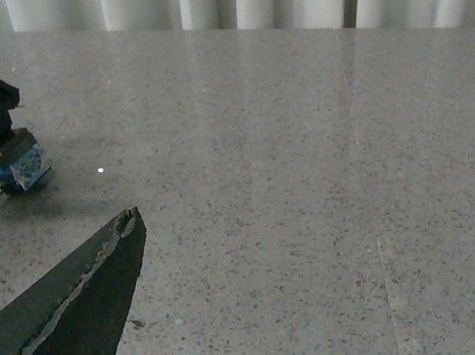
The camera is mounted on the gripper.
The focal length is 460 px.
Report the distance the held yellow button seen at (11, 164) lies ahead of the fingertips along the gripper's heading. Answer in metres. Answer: Estimated 0.187 m.
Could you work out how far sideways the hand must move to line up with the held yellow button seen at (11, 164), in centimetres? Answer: Something like 19.7 cm left.
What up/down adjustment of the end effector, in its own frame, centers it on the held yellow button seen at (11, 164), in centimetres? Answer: Go 12.1 cm down.
